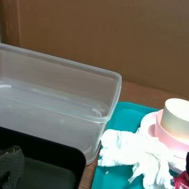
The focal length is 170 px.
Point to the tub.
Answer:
[43, 99]

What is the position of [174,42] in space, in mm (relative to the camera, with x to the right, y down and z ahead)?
(253, -163, 520)

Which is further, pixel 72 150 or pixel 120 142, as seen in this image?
pixel 120 142

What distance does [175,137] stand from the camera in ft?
0.99

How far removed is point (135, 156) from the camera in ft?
0.86

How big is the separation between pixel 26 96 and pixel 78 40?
0.934ft

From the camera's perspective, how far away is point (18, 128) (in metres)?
0.32

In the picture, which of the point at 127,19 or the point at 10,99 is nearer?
the point at 10,99

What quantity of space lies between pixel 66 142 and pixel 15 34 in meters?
0.55

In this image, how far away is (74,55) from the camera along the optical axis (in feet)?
2.10

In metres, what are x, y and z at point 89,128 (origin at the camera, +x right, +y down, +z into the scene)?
(-0.008, 0.051, 0.257)

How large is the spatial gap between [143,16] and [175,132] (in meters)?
0.37

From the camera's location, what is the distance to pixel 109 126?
36.1 centimetres

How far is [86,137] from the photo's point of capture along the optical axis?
0.27 meters

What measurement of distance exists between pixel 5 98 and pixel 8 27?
1.704 feet

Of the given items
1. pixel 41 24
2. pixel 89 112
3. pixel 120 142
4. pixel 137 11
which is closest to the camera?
pixel 120 142

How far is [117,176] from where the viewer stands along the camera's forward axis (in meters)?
0.27

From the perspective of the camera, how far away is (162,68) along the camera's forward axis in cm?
56.5
